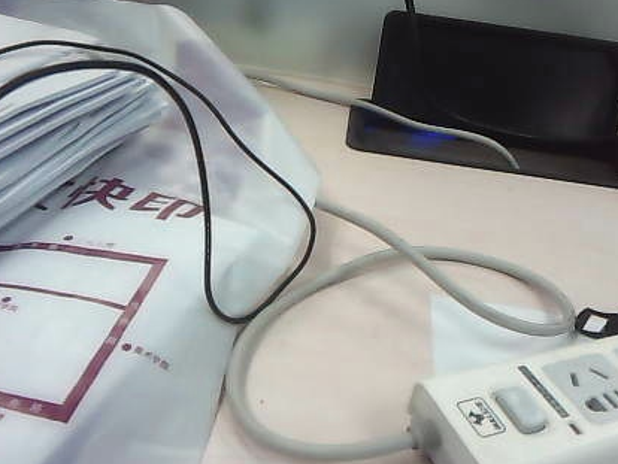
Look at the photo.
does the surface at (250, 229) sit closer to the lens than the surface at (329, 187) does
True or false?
True

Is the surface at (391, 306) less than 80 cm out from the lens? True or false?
True

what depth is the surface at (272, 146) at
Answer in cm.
41.7

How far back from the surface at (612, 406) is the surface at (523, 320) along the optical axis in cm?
10.3

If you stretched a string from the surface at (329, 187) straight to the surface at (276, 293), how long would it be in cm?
14.2

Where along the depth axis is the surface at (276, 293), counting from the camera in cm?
36.3

